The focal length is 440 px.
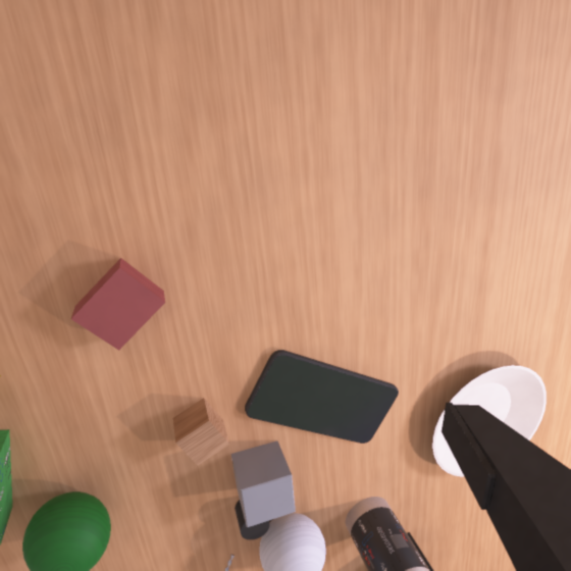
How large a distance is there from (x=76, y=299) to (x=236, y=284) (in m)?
0.119

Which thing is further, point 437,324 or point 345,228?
point 437,324

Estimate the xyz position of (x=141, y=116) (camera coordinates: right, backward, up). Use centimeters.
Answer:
(-9.7, -29.8, 11.3)

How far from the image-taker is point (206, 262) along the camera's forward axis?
34.8cm

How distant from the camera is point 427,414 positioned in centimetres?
48.4

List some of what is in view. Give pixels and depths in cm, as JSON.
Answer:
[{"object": "phone", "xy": [319, 398], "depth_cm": 42.1}, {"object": "block", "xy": [118, 304], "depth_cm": 31.6}, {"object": "cube", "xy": [200, 431], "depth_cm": 36.5}, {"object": "plate", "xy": [502, 399], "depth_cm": 50.5}, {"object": "ball", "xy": [67, 533], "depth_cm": 33.8}, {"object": "cap", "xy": [252, 530], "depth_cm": 43.0}]

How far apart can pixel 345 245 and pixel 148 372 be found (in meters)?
0.196

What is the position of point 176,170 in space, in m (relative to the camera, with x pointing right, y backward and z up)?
(-0.077, -0.317, 0.082)

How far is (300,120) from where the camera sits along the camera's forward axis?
0.330 m

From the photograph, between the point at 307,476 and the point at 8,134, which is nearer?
the point at 8,134

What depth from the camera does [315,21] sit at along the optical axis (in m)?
0.308

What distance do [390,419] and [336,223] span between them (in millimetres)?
228

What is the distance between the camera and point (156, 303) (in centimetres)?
32.4

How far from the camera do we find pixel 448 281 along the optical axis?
0.426 meters

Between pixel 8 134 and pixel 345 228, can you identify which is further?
pixel 345 228

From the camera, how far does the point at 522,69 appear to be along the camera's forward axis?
36.8 centimetres

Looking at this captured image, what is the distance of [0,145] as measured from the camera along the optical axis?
0.920 feet
